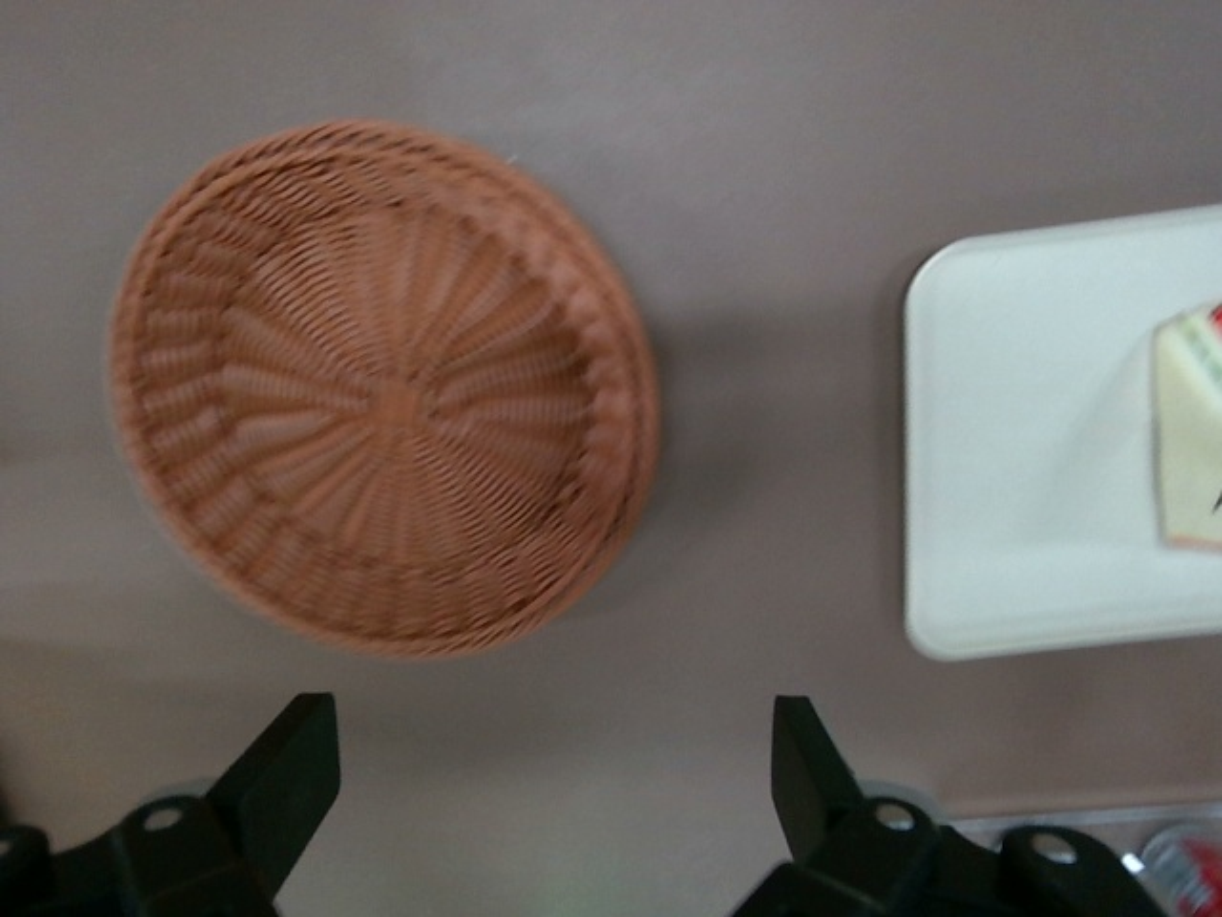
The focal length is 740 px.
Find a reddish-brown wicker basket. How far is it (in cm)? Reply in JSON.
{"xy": [384, 386], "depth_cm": 42.7}
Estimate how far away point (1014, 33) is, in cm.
37.7
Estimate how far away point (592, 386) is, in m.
0.419
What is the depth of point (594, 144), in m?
0.397
